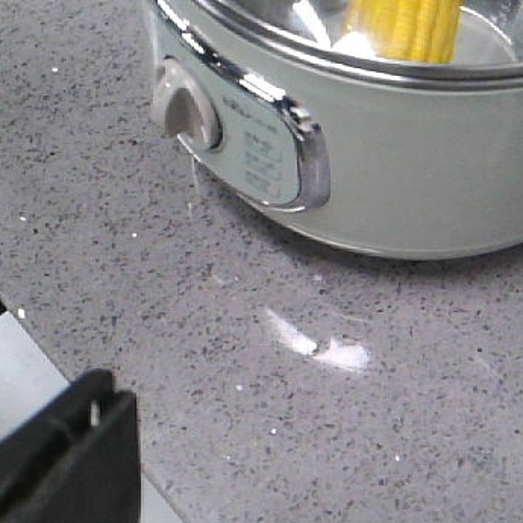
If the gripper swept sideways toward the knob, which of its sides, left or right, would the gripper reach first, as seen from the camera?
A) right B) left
A
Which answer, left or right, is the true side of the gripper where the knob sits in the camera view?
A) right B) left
B
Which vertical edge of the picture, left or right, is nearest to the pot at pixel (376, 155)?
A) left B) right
B
